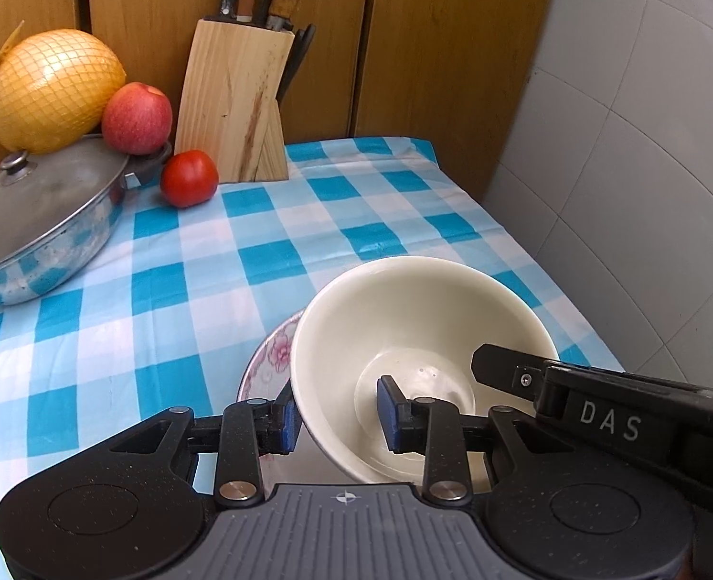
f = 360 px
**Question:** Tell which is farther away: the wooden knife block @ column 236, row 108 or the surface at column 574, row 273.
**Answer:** the surface at column 574, row 273

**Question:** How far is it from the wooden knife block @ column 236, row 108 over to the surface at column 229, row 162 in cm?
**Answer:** around 7 centimetres

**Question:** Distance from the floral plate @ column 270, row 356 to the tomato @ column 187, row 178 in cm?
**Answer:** around 26 centimetres

